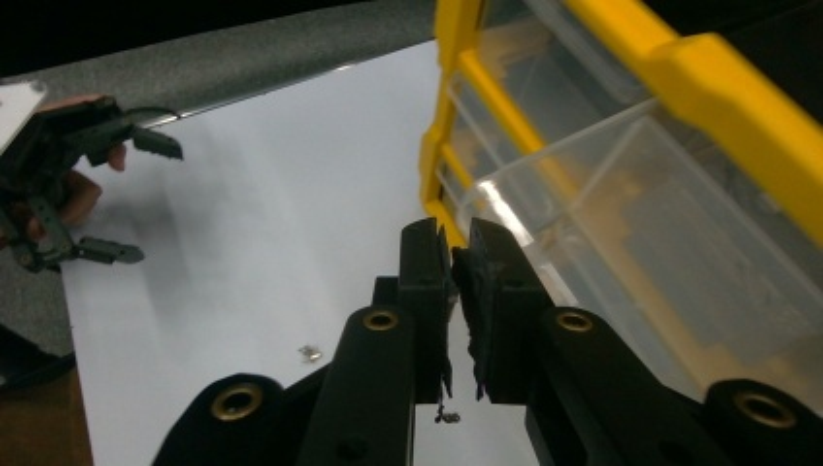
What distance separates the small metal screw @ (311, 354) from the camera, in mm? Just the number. 390
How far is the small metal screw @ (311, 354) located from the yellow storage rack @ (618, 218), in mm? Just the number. 297
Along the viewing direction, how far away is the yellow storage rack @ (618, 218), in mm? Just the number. 192
